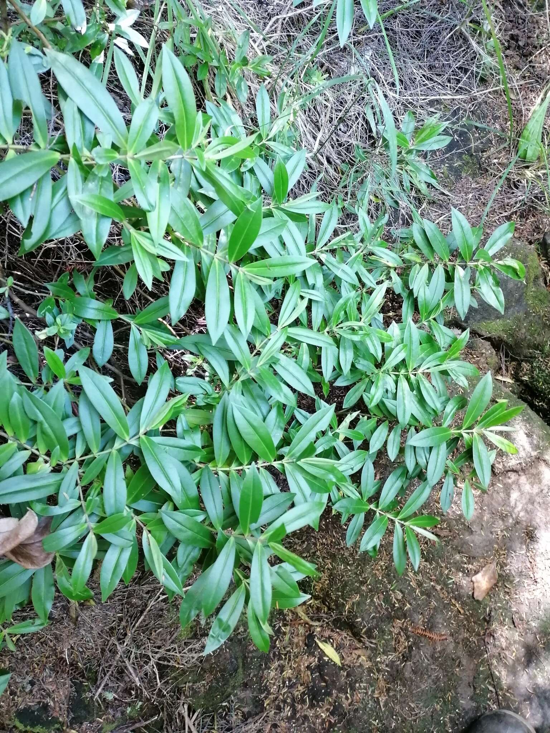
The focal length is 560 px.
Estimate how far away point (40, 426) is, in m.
0.562
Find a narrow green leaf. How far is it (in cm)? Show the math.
Position in the image: (217, 301)
Edges: (215, 343), (217, 258)
Apparent span = sqrt((217 - 215)^2 + (343 - 258)^2) = 85 px
True span ≈ 8.8 cm
Distance from the camera = focal length * true span / apparent span = 560 * 8.8 / 85 = 58.0 cm
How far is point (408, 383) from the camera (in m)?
0.779
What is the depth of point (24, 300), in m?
0.684
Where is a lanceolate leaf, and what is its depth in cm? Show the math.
Position in the image: (179, 97)
Edges: (165, 46), (190, 146)
Apparent span = sqrt((190 - 165)^2 + (146 - 46)^2) = 103 px
True span ≈ 9.2 cm
Distance from the camera = focal length * true span / apparent span = 560 * 9.2 / 103 = 50.0 cm
